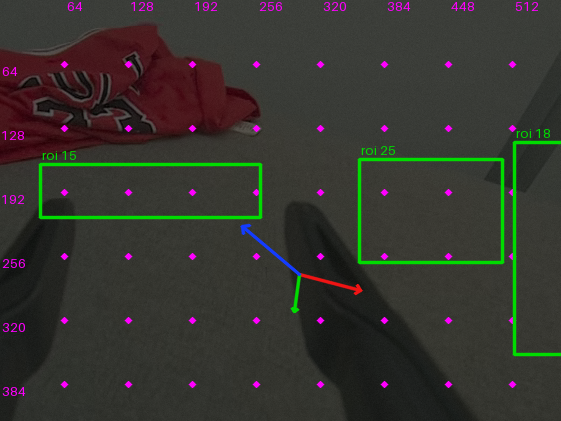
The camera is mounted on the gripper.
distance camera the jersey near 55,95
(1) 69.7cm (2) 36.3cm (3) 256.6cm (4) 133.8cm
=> (2) 36.3cm
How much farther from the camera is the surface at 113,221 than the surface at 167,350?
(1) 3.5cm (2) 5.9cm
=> (2) 5.9cm
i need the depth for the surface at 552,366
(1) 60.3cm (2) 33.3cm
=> (2) 33.3cm
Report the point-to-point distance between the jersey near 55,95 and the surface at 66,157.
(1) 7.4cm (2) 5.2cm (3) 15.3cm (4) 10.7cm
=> (2) 5.2cm
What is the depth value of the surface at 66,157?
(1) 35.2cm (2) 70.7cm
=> (1) 35.2cm
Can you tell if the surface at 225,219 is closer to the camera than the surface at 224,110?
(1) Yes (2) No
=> (1) Yes
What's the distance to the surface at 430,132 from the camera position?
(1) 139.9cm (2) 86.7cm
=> (2) 86.7cm
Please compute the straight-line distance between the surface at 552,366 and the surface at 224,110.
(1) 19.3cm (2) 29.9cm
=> (2) 29.9cm
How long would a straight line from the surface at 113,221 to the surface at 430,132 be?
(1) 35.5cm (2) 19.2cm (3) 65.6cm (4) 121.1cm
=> (3) 65.6cm
